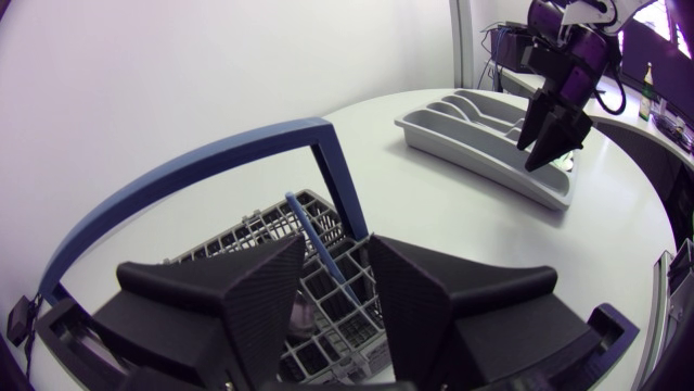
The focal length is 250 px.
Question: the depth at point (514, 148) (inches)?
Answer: 13.7 inches

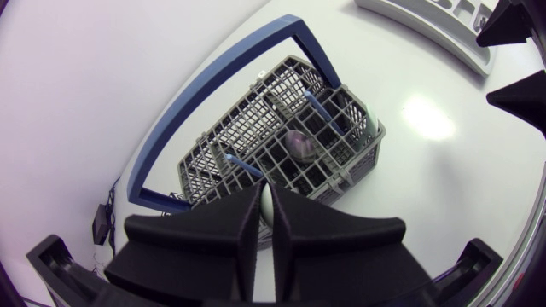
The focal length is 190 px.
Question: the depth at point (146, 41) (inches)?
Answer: 17.2 inches

